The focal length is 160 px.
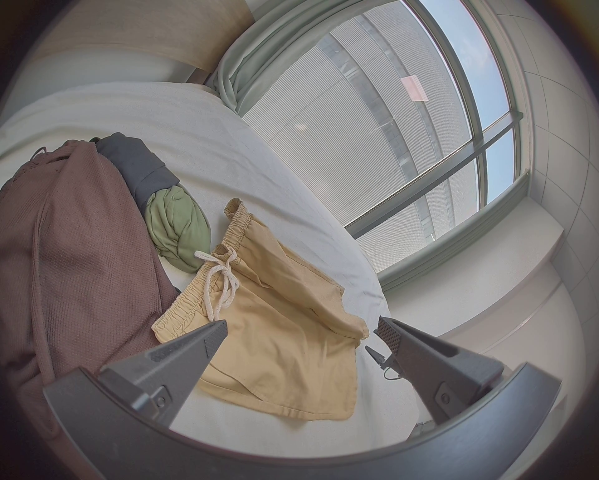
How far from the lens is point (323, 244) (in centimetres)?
70.0

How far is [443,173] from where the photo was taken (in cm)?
104.9

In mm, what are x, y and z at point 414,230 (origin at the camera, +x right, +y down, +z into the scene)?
(1207, -96, 1475)

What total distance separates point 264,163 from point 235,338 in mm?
681

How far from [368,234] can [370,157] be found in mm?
710

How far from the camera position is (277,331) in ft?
0.865

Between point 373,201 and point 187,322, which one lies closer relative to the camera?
point 187,322

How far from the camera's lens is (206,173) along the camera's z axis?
329 millimetres

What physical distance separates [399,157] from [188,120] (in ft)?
4.685

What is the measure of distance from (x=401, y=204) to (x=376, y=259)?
27.69 inches

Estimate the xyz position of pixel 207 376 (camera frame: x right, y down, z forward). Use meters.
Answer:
(-0.104, 0.154, 0.133)

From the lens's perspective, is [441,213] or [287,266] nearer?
[287,266]

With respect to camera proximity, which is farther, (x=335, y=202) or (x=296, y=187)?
(x=335, y=202)

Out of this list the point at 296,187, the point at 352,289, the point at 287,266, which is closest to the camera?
the point at 287,266

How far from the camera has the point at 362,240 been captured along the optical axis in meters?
1.525

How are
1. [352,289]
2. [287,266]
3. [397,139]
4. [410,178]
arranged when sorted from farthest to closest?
[410,178] > [397,139] > [352,289] > [287,266]

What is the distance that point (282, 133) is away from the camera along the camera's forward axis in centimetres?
100.7

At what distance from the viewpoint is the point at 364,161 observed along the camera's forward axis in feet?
3.775

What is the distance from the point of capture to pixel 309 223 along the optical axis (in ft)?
2.288

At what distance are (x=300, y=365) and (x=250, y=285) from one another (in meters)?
0.169

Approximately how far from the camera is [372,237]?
1.511 metres

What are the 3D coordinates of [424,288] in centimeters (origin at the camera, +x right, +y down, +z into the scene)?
(154.6, 59.5, 163.9)

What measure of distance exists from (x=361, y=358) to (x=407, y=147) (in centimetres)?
146.6
